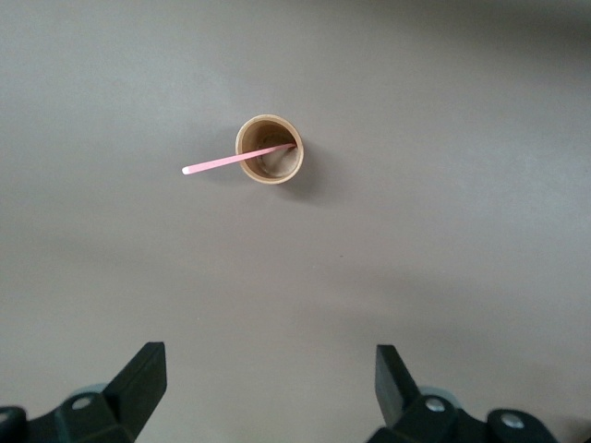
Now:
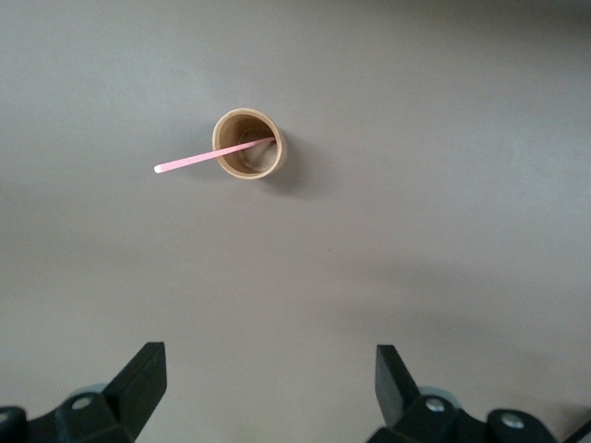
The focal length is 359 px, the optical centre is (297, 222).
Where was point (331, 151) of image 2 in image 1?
[347, 159]
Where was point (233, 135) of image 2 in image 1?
[253, 140]
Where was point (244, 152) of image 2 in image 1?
[262, 157]
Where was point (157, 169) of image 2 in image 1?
[185, 170]
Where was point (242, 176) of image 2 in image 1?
[262, 181]
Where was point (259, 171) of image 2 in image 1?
[276, 176]
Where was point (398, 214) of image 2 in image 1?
[410, 223]
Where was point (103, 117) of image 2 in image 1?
[124, 118]
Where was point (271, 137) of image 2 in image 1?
[290, 144]
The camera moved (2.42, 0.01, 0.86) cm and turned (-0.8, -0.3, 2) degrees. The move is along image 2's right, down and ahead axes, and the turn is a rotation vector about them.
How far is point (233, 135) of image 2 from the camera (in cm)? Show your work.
In image 1: (253, 140)
Lens distortion: small
Without the rotation = (253, 140) rotated by (0.8, 0.3, -2) degrees = (252, 136)
Disparity in x = 252 − 233 = 19 px
Pixels from centre = 252 − 297 = -45 px
Depth = (focal length × move right − pixels from centre × move ahead) ÷ disparity = (359 × 2.42 − (-45) × 0.86) ÷ 19 = (868.78 − (-38.7)) ÷ 19 = 907.48 ÷ 19 = 47.8 cm
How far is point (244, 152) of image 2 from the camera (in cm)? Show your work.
In image 1: (262, 157)
Lens distortion: small
Without the rotation = (262, 157) rotated by (0.8, 0.3, -2) degrees = (261, 153)
Disparity in x = 261 − 244 = 17 px
Pixels from centre = 261 − 297 = -36 px
Depth = (focal length × move right − pixels from centre × move ahead) ÷ disparity = (359 × 2.42 − (-36) × 0.86) ÷ 17 = (868.78 − (-30.96)) ÷ 17 = 899.74 ÷ 17 = 52.9 cm
